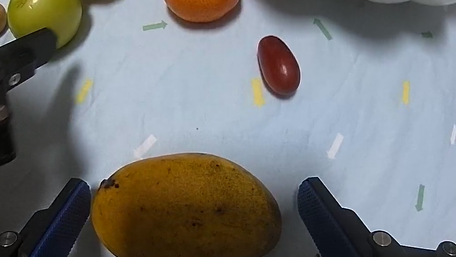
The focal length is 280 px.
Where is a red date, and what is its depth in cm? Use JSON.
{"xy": [278, 65], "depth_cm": 13.3}
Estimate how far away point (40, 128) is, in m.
0.143
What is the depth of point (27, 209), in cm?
12.6
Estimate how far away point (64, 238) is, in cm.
8.3
